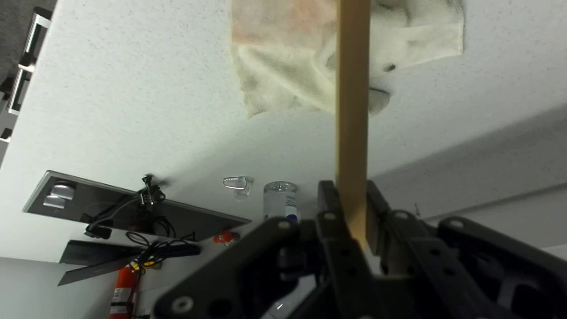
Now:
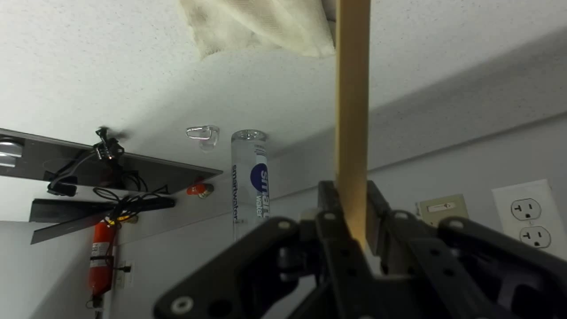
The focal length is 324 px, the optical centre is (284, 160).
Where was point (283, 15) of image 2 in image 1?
[325, 84]
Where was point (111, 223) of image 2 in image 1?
[136, 268]
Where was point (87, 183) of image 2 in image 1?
[121, 227]
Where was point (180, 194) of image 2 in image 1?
[207, 241]
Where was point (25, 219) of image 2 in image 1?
[56, 261]
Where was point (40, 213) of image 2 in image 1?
[71, 255]
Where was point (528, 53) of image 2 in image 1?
[552, 119]
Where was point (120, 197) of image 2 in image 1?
[150, 242]
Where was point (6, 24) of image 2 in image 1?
[91, 87]
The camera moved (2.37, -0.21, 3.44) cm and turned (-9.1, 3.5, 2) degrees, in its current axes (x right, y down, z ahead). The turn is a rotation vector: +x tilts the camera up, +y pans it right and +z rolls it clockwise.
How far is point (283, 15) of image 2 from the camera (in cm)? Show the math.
Match in image 1: (325, 84)
Lens distortion: small
With the camera's turn undone = (325, 84) rotated by (9.1, -3.5, -2) degrees = (303, 27)
Shift in x = 303 - 283 = 20 px
Pixels from centre = 303 - 284 = 19 px
Depth = (focal length × move right - pixels from centre × move ahead) / shift = (324 × 2.37 - 19 × 3.44) / 20 = (767.88 - 65.36) / 20 = 702.52 / 20 = 35.1 cm
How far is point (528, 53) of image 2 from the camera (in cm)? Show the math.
Match in image 1: (552, 119)
Lens distortion: small
With the camera's turn undone = (552, 119) rotated by (9.1, -3.5, -2) degrees = (526, 59)
Shift in y = 59 - 53 = 6 px, too small to triangulate
Depth by eye ≈ 47.8 cm
